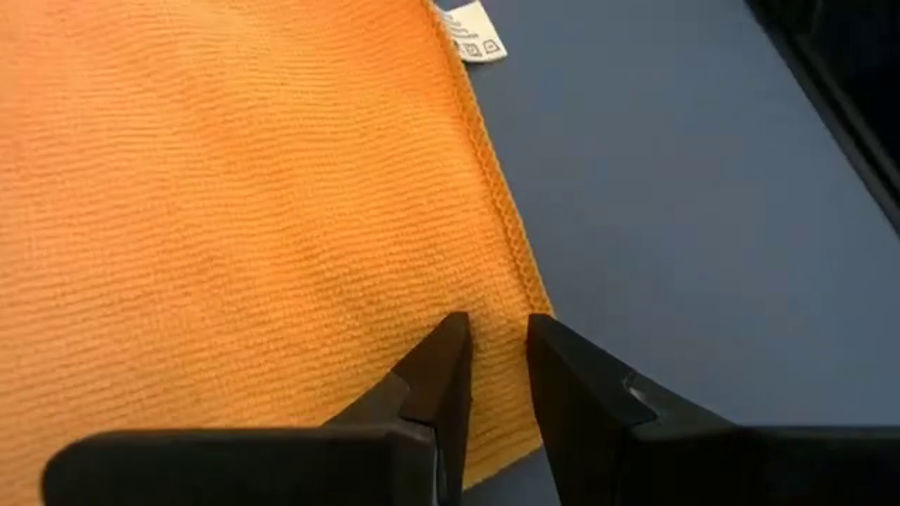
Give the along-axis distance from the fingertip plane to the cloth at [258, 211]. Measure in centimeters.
Roughly 1 cm.

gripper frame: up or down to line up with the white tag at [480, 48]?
You'd move up.

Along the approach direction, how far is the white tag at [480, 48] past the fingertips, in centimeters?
Roughly 6 cm ahead of the tips.

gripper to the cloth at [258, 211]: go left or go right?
Hmm, left.

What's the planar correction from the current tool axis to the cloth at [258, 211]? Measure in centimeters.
It's 6 cm to the left and 3 cm up in the gripper's frame.

